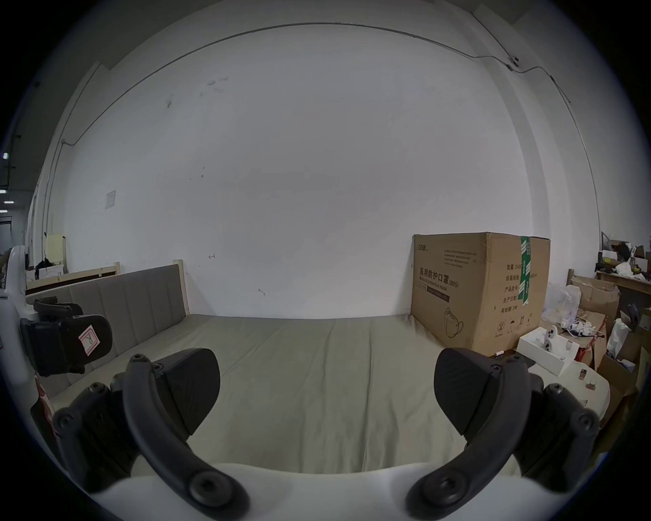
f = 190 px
[request] How far back from the lens is the spot at <473, 208>? I need it in m. Reply in plain English.
[reply] Roughly 1.045 m from the viewpoint.
[request] How far apart are the spot at <334, 402> and the spot at <318, 134> in real space, point to point? I need it in m. Reply in plain English.
[reply] ~1.316 m
[request] Distance of the spot at <261, 292> relative to the spot at <380, 305>? I need it in m. Reply in plain English.
[reply] My estimate is 0.728 m.
[request] If I'm looking through this camera, how far away is the spot at <380, 305>? I need it in m. Reply in plain English.
[reply] 1.129 m or so.
[request] From this vantage point, how far off is the spot at <261, 292>? I need it in m. Reply in plain English.
[reply] Approximately 1.118 m.
[request] Taking 0.9 m as the threshold, is the spot at <334, 402> beyond it from the camera?
[reply] nope
[request] Check: the spot at <318, 134> nearer than 0.65 m to camera?
[reply] nope
[request] How far back from the lens is the spot at <174, 254>? I need it in m. Reply in plain English.
[reply] About 1.092 m from the camera.
